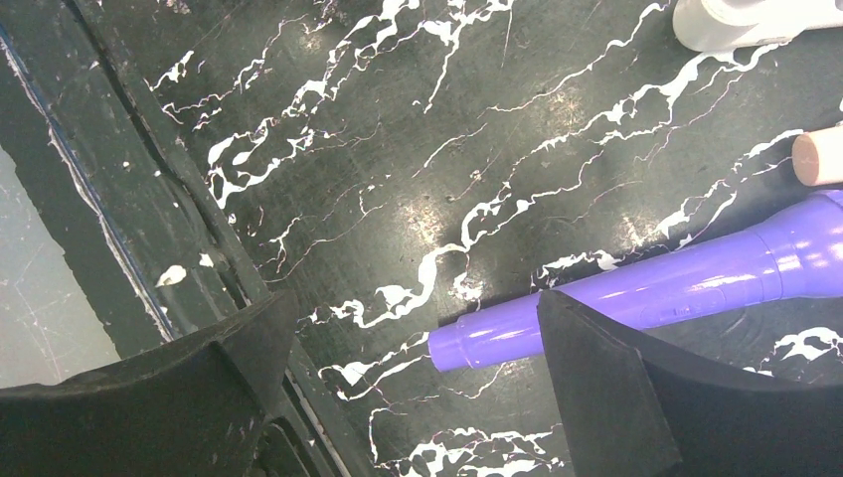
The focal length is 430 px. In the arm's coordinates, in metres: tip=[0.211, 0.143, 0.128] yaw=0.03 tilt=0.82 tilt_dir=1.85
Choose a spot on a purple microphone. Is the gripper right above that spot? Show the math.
Purple microphone: at (773, 262)
Spot straight below the gripper: (465, 259)
Error right in the picture ~ 0.143 m
Error up in the picture ~ 0.007 m
Picture right, in the arm's axes = (cos(yaw), sin(yaw)) = (cos(0.03), sin(0.03)) = (1.000, 0.030)
Picture up, in the arm's axes = (-sin(yaw), cos(yaw)) = (-0.030, 1.000)
Move = error right * picture right + error up * picture up = 0.143 * (1.000, 0.030) + 0.007 * (-0.030, 1.000) = (0.143, 0.011) m
New position = tip + move = (0.211, 0.143) + (0.143, 0.011) = (0.354, 0.154) m
Length of the move = sqrt(0.143**2 + 0.011**2) = 0.143 m
Lined up (within 0.02 m)? 0.143 >= 0.02, so no
